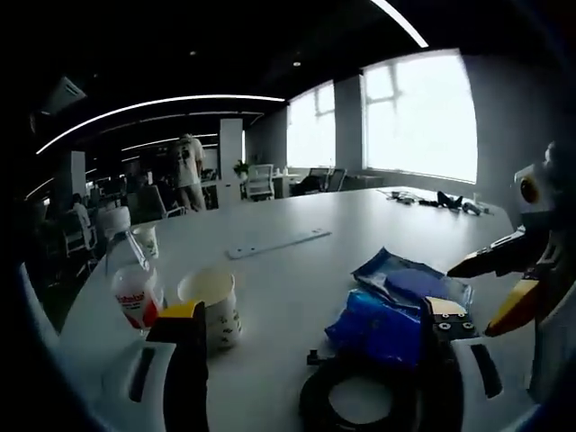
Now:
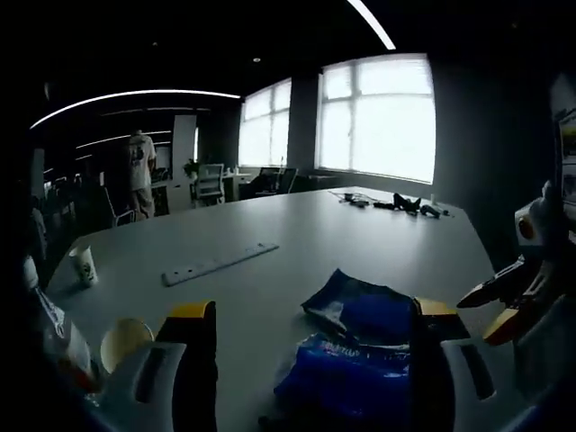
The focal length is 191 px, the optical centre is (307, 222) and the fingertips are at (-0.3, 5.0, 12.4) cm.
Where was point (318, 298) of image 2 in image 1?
[365, 268]
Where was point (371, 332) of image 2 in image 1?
[408, 296]
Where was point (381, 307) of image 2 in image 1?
[417, 278]
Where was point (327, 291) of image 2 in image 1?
[372, 264]
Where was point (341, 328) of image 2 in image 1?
[384, 291]
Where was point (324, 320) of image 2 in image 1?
[370, 285]
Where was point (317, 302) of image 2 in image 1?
[364, 272]
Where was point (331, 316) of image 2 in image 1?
[376, 282]
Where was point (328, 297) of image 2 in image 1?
[373, 268]
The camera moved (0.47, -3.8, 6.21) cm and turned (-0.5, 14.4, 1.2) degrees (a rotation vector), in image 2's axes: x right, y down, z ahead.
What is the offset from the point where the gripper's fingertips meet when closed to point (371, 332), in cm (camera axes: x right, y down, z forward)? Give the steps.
In image 1: (408, 296)
Lens distortion: too large to triangulate
Estimated depth ≈ 21.3 cm
Right of the camera ≈ 8.5 cm
Down from the camera ≈ 14.6 cm
Offset = (right, down, depth) − fingertips = (8.5, 14.6, 21.3) − (-0.3, 5.0, 12.4) = (8.8, 9.6, 8.9) cm
If I closed now, would that point be between the fingertips? no
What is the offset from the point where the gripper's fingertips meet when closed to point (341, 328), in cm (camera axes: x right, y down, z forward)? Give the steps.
In image 1: (384, 291)
Lens distortion: too large to triangulate
Estimated depth ≈ 22.4 cm
Right of the camera ≈ 4.6 cm
Down from the camera ≈ 14.1 cm
Offset = (right, down, depth) − fingertips = (4.6, 14.1, 22.4) − (-0.3, 5.0, 12.4) = (4.9, 9.1, 10.0) cm
If I closed now, would that point be between the fingertips? no
